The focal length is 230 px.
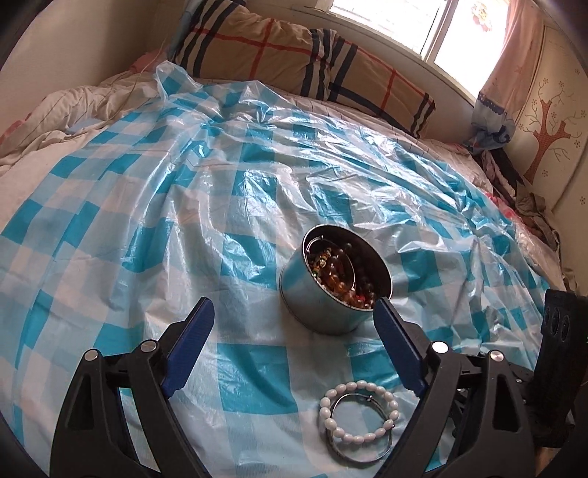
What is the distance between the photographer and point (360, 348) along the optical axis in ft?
0.607

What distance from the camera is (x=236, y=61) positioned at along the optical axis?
624 mm

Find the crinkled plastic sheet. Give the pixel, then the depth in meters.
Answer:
[257, 176], 0.300 meters

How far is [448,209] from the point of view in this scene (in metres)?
0.452

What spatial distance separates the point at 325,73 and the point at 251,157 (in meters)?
0.689

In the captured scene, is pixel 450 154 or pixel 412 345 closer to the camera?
pixel 412 345

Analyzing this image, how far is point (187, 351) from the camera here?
0.079 m

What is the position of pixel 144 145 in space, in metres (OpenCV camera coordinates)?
(-0.233, -0.149, 0.280)

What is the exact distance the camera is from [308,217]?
284mm

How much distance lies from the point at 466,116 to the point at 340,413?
1592 mm

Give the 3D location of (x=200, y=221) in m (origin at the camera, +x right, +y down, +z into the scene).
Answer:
(-0.092, -0.018, 0.215)

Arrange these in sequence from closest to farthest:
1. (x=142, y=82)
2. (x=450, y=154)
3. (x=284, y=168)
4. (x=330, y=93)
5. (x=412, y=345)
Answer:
(x=412, y=345) → (x=284, y=168) → (x=142, y=82) → (x=330, y=93) → (x=450, y=154)

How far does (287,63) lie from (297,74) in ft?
0.205

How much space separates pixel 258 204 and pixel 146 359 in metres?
0.222

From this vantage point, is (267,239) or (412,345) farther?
(267,239)

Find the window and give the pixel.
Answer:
[434,26]

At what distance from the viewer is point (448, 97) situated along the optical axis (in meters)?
0.868

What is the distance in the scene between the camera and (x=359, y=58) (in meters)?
0.710

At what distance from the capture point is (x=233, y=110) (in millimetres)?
526
